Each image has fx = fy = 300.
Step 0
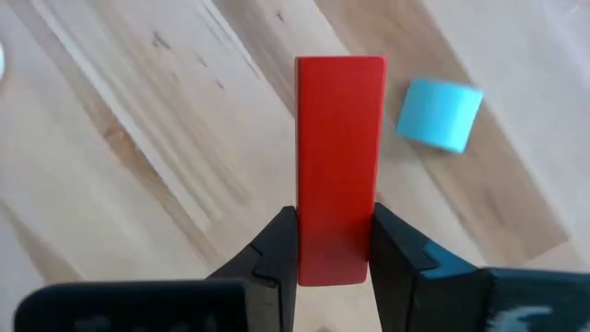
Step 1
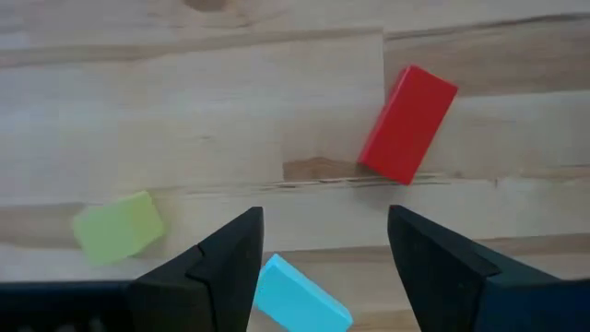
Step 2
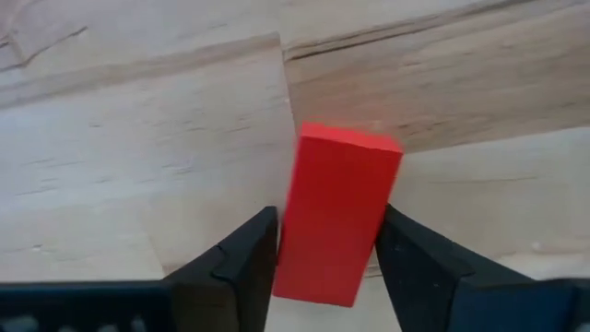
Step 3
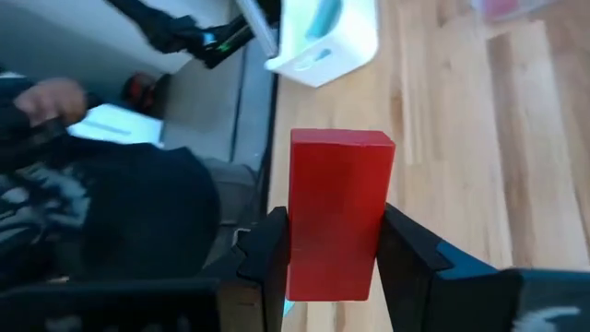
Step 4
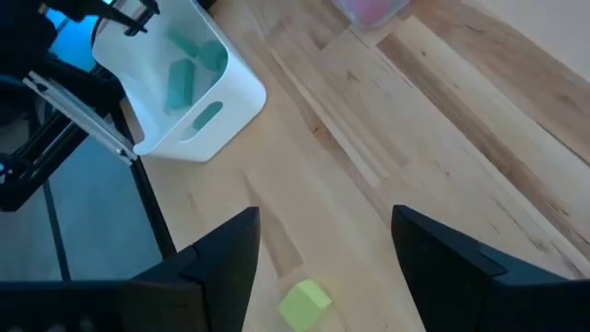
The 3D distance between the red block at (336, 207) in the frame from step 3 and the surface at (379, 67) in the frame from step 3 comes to 33.0 cm.
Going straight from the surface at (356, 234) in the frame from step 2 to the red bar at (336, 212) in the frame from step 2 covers 1.0 cm.
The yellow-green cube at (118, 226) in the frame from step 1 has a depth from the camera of 15.7 cm.
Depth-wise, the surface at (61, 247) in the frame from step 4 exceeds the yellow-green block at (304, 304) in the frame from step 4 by 149.8 cm.
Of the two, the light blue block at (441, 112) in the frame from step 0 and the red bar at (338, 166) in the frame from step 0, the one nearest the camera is the red bar.
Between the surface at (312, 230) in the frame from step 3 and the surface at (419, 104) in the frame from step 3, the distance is 27.7 cm.
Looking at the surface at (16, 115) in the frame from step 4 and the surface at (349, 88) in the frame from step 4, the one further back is the surface at (16, 115) in the frame from step 4.
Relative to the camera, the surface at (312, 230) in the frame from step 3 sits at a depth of 9.3 cm.
